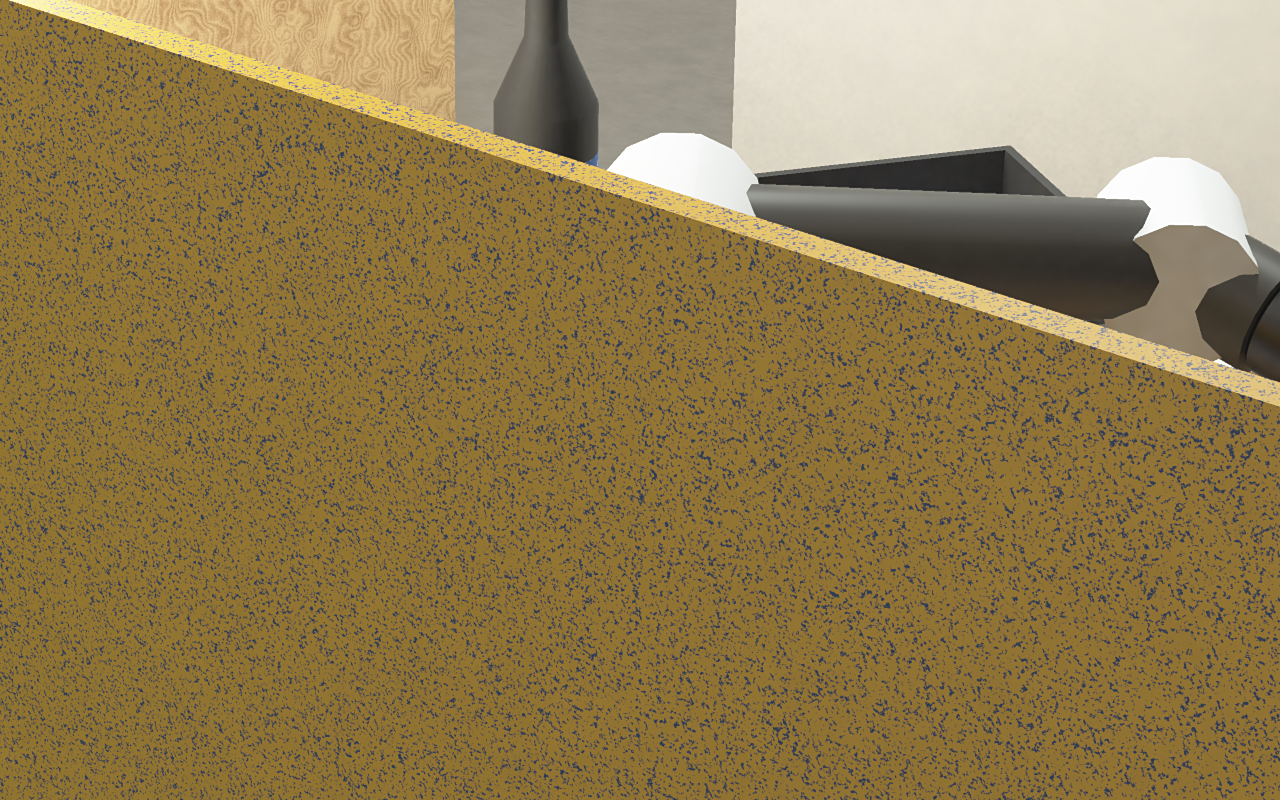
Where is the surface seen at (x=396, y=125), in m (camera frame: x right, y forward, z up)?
(-0.119, 1.611, 0.134)

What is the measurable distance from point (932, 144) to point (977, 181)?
1.211 feet

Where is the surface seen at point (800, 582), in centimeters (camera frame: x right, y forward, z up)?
(7.5, 155.1, -8.6)

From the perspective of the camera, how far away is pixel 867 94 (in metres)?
2.75

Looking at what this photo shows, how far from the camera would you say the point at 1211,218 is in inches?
74.14

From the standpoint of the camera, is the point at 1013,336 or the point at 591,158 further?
the point at 591,158

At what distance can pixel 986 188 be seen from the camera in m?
2.37

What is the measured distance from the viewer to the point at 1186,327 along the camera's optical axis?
1897 millimetres

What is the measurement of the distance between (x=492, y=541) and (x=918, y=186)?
761mm

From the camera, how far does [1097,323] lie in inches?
88.28

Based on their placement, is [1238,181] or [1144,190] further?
[1238,181]

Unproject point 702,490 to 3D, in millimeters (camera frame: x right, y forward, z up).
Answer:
(30, 1569, -43)

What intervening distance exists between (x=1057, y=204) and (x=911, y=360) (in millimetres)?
428

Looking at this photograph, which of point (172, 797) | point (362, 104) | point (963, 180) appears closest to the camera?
point (362, 104)

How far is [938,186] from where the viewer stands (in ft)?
7.72

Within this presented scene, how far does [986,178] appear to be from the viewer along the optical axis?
2362 mm

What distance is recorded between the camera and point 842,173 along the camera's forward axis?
2.32 metres

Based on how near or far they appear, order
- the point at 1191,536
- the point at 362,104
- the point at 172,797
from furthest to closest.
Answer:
the point at 172,797, the point at 362,104, the point at 1191,536

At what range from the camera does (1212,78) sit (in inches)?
99.92

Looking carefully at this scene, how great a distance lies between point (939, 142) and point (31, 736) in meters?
1.04

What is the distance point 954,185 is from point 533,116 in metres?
0.30

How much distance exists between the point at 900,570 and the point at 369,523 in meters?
0.34
